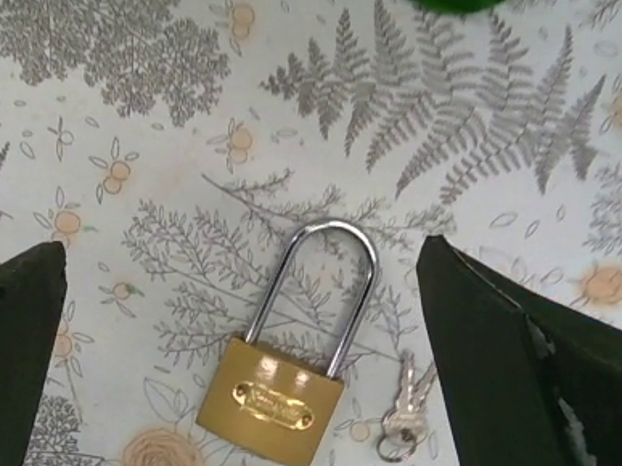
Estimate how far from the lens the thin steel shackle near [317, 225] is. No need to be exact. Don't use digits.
twenty-nine centimetres
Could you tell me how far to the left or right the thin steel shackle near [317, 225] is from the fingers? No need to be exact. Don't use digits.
right three centimetres
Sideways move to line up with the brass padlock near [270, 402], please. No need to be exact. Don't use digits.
right one centimetre
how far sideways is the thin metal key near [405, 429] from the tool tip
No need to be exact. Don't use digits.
right eight centimetres
